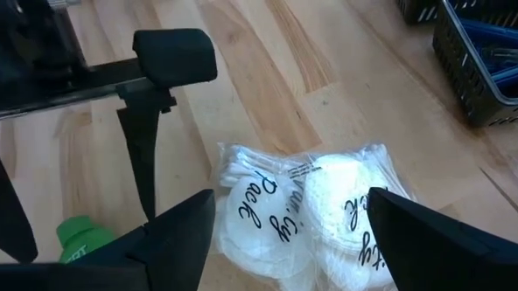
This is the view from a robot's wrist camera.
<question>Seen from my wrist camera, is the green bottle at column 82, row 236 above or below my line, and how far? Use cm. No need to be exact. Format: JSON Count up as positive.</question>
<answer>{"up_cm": -6}</answer>
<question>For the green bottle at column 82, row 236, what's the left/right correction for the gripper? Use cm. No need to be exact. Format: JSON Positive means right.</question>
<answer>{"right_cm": -13}</answer>
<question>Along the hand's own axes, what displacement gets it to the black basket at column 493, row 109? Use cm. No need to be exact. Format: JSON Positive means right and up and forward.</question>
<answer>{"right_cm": 13, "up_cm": 2, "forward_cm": 8}</answer>
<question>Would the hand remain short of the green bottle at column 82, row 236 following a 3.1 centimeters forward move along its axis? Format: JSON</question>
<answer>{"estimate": true}</answer>
